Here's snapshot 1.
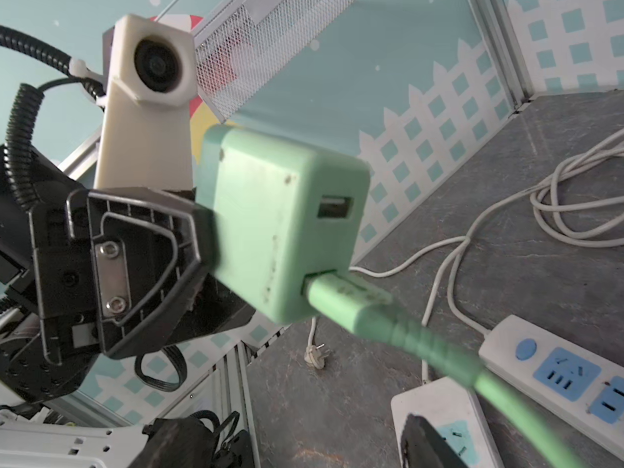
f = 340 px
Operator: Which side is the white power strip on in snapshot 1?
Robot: right
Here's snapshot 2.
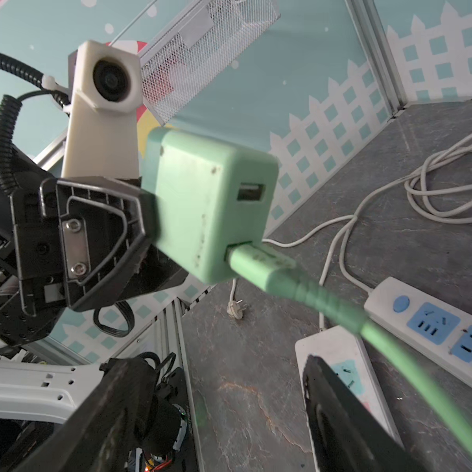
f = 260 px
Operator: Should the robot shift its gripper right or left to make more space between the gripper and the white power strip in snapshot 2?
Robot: left
